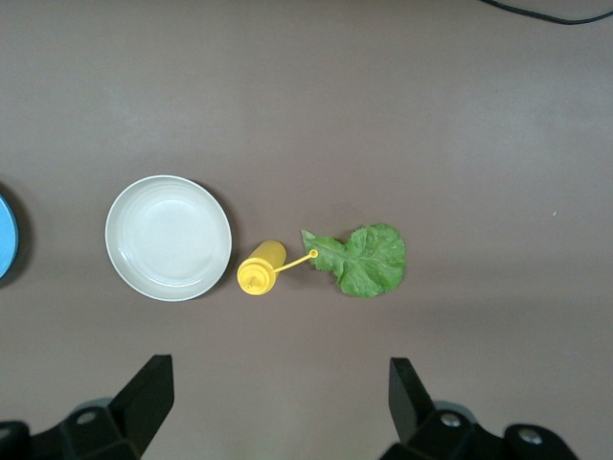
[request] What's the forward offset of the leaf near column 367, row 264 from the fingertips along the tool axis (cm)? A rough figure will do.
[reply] 41 cm
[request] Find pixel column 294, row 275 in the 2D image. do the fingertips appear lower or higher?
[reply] lower
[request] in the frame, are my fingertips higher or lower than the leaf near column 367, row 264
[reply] lower
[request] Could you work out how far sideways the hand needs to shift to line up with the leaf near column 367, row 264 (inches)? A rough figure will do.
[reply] right 4 in
